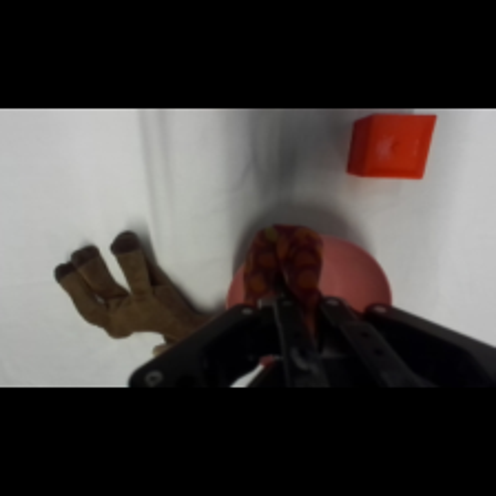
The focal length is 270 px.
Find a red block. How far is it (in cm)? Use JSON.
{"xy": [395, 147], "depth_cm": 24.7}
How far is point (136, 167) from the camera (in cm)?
31.8
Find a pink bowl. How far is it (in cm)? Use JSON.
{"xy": [350, 275], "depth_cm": 32.1}
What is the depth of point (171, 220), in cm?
33.4
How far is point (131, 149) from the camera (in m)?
0.312
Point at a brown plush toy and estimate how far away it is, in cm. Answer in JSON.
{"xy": [151, 304], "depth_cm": 31.5}
